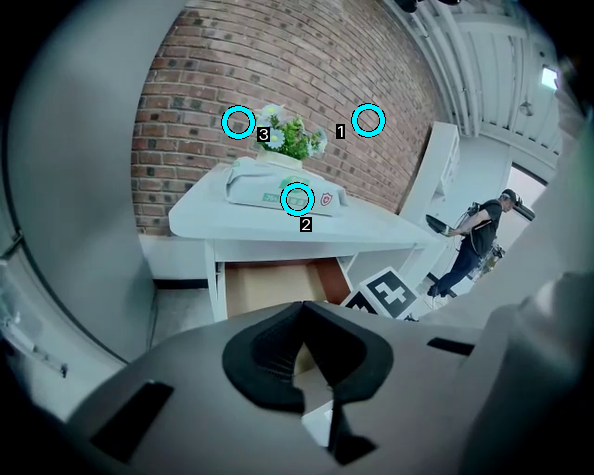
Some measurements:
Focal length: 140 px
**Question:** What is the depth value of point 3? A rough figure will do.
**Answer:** 47 cm

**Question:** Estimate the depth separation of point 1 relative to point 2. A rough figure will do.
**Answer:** 53 cm

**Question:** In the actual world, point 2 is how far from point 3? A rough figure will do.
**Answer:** 58 cm

